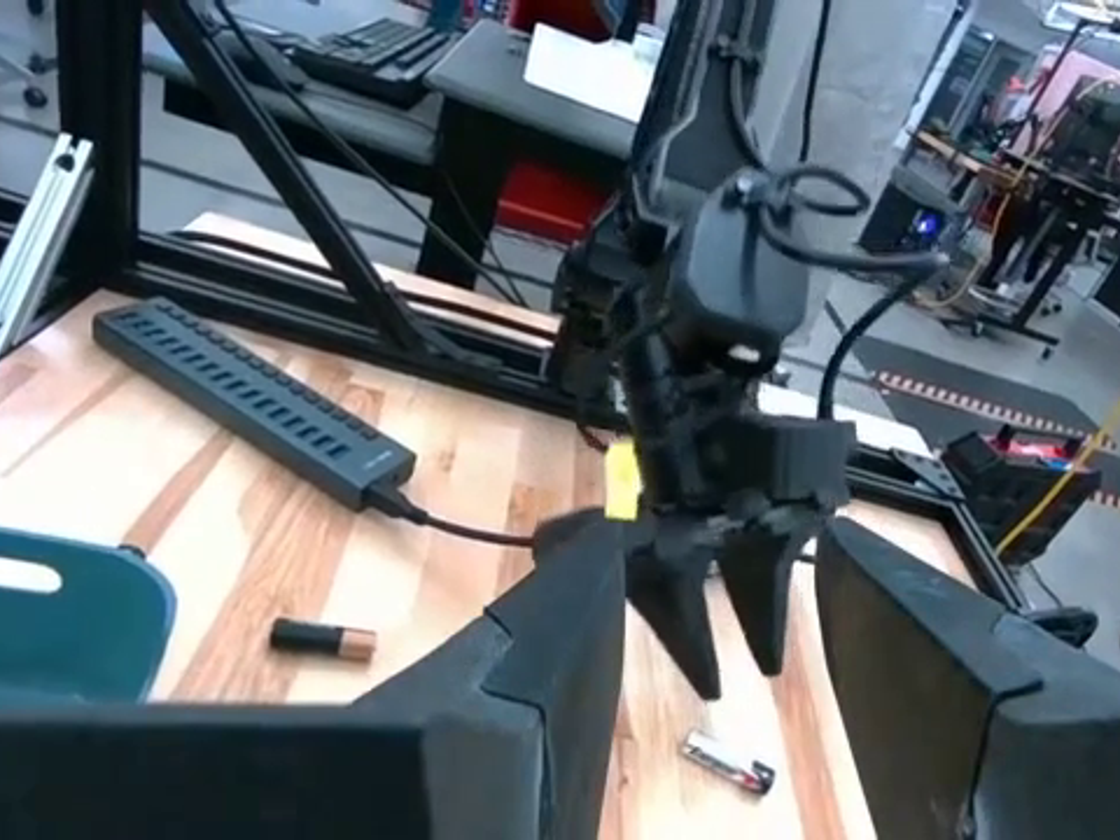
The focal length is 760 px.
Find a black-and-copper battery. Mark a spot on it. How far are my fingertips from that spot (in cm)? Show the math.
Where the fingertips would meet: at (717, 553), depth ≈ 10.9 cm
Black-and-copper battery: at (297, 638), depth ≈ 36.7 cm
Ahead = object depth - fingertip depth = 36.7 - 10.9 = 25.8 cm
Right of the fingertips ≈ -18.1 cm
Down from the fingertips ≈ 8.6 cm
Distance = √(ahead² + right² + down²) = √(25.8² + (-18.1)² + 8.6²) = 32.7 cm
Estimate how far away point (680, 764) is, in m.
0.395
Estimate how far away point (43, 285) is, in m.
0.485
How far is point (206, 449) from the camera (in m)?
0.458
